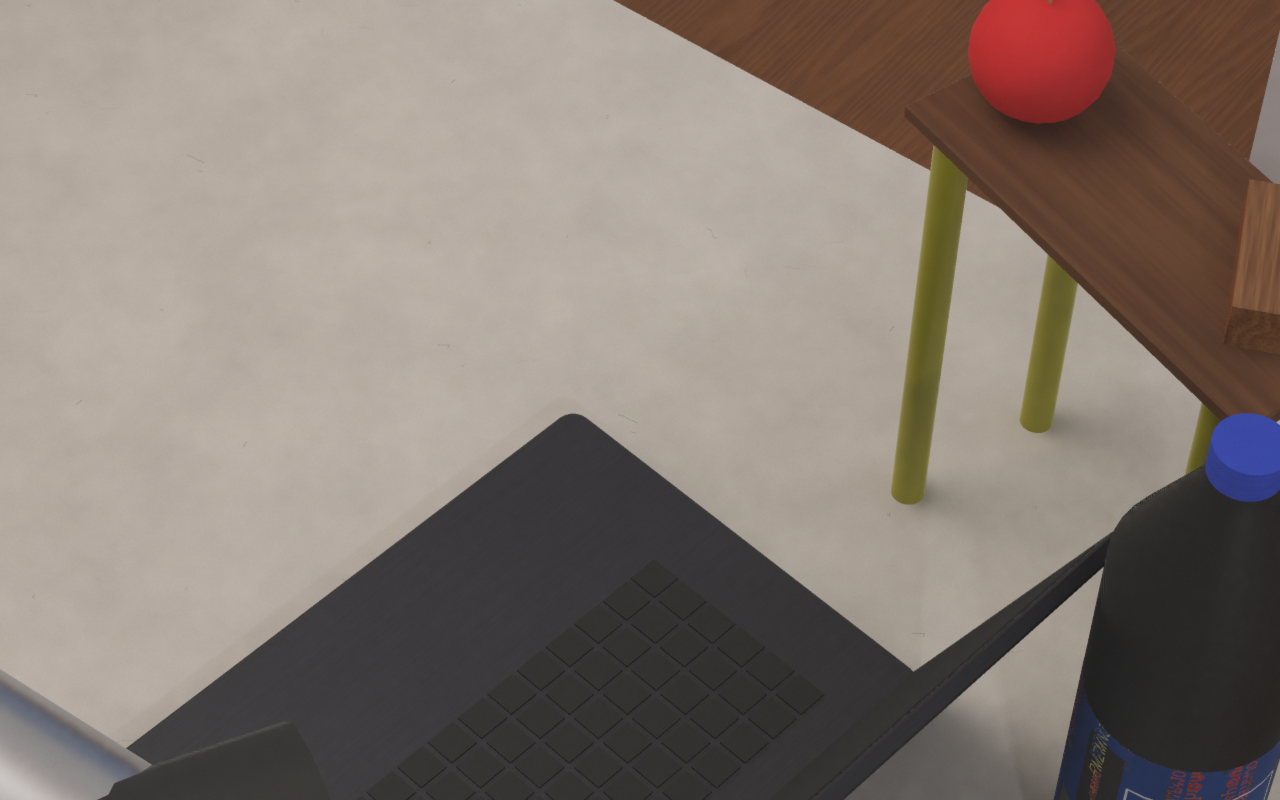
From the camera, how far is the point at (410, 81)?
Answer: About 1.72 meters
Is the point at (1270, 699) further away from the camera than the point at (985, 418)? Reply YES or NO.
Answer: NO
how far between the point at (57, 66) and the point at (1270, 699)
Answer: About 0.82 meters
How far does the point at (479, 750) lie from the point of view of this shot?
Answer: About 1.42 meters
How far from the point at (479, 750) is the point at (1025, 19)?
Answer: About 0.42 meters
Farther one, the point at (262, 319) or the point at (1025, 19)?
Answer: The point at (262, 319)
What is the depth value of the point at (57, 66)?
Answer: About 1.72 meters
